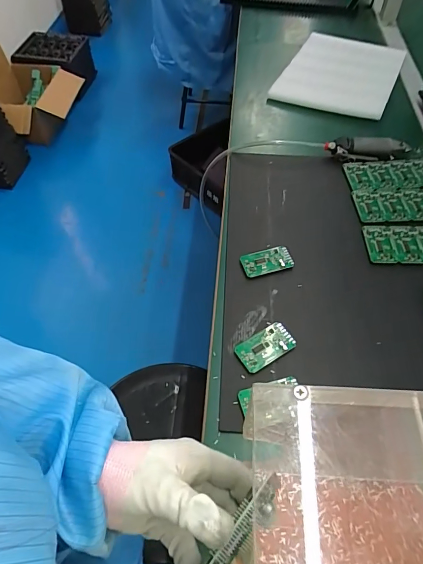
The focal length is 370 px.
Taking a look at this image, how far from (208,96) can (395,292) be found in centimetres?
192.3

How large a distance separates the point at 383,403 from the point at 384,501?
26.6 centimetres

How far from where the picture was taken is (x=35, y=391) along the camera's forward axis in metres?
0.263

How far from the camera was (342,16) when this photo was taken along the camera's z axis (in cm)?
115.1

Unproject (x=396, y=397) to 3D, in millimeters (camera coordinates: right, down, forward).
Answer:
(98, 61, 197)

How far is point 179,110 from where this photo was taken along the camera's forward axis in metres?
2.238

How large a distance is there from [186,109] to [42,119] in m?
0.821

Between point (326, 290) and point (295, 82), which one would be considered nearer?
point (326, 290)

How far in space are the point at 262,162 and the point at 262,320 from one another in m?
0.367

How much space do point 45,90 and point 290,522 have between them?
2362mm

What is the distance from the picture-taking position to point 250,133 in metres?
0.875

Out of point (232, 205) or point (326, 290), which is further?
point (232, 205)

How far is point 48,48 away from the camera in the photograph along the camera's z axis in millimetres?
2076

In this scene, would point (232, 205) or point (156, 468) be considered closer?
point (156, 468)

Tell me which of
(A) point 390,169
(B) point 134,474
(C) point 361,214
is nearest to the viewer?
(B) point 134,474

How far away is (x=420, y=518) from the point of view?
378 mm

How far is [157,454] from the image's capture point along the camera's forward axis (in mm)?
255

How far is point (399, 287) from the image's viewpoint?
54.5cm

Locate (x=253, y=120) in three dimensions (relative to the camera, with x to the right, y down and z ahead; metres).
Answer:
(0.100, -0.386, 0.890)

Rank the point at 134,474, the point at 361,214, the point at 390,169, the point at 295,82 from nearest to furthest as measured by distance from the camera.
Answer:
the point at 134,474 → the point at 361,214 → the point at 390,169 → the point at 295,82

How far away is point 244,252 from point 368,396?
39.8cm

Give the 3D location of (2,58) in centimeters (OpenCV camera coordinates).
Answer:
(-112.9, -120.6, 200.7)

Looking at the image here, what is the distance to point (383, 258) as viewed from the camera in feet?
1.879
